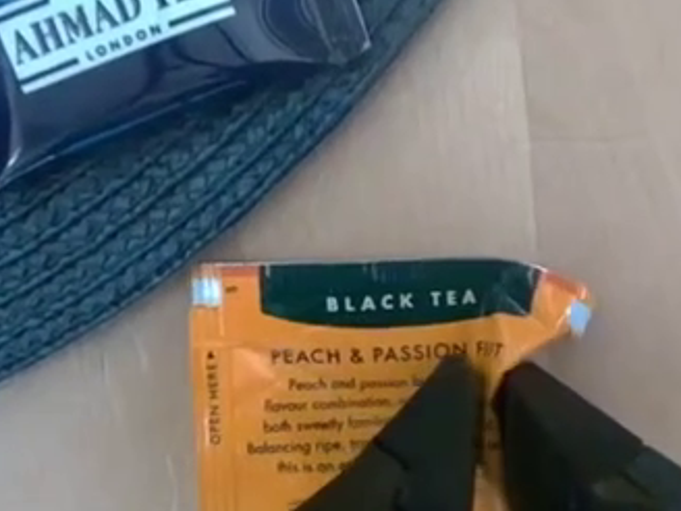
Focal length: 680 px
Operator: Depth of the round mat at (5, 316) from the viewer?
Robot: Roughly 99 millimetres
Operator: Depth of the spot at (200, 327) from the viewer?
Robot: Roughly 98 millimetres
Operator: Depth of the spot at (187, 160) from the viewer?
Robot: Roughly 95 millimetres
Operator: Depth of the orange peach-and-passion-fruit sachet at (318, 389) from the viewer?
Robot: Roughly 97 millimetres
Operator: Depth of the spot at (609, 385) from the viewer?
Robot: Roughly 96 millimetres
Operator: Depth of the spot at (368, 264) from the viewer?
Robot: Roughly 96 millimetres
